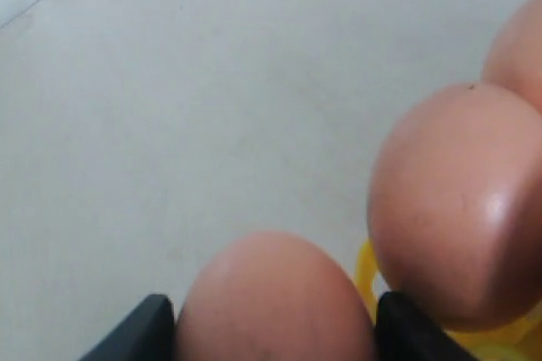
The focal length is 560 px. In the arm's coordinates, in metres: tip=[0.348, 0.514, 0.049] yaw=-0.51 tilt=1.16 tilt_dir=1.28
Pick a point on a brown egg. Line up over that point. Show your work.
Brown egg: at (276, 353)
Going straight down, the gripper lands at: (280, 333)
Error right in the image ≈ 0.009 m
Error up in the image ≈ -0.016 m
Image right, in the arm's axes = (cos(yaw), sin(yaw)) = (cos(-0.51), sin(-0.51)) = (0.873, -0.488)
Image up, in the arm's axes = (-sin(yaw), cos(yaw)) = (0.488, 0.873)
Move = error right × image right + error up × image up = 0.009 × (0.873, -0.488) + (-0.016) × (0.488, 0.873) = (0.000, -0.018) m
Target = tip + move = (0.348, 0.514) + (0.000, -0.018) = (0.348, 0.496) m
Length of the move = √(0.000² + (-0.018)²) = 0.018 m
Lined up before the move (within 0.02 m)? 0.018 < 0.02, so yes
